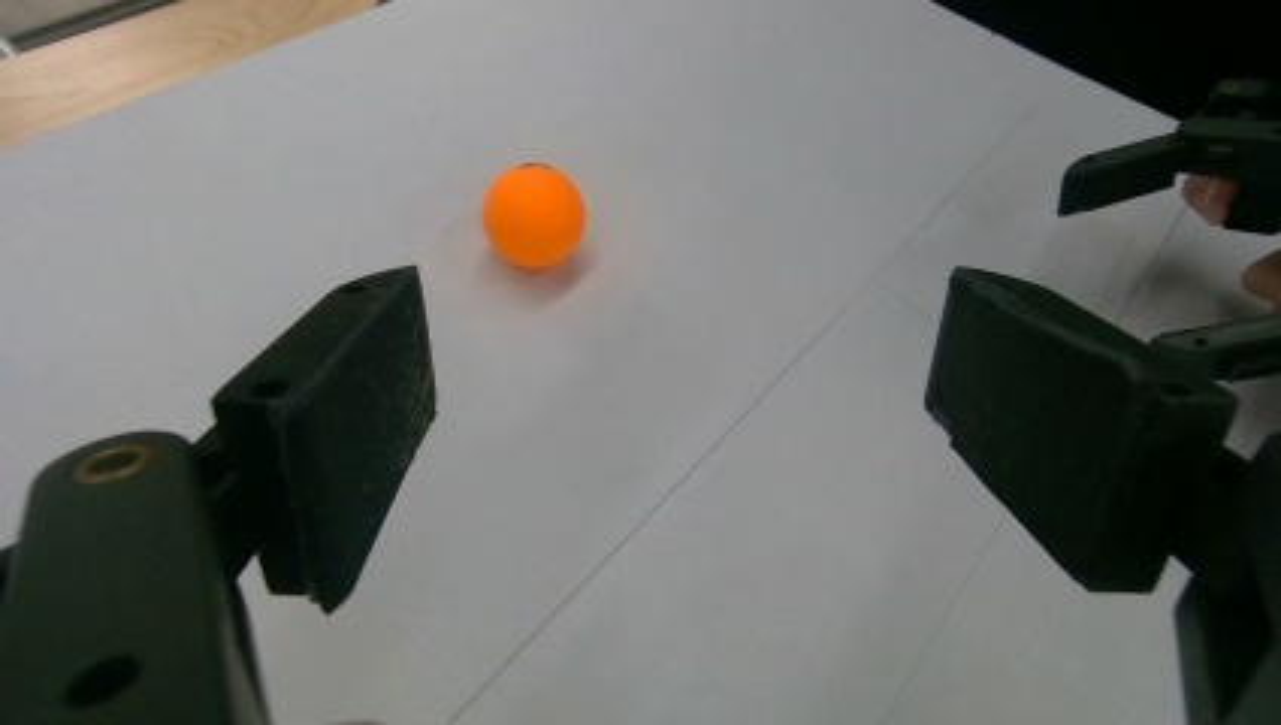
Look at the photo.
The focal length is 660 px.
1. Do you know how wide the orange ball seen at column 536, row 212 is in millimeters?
37
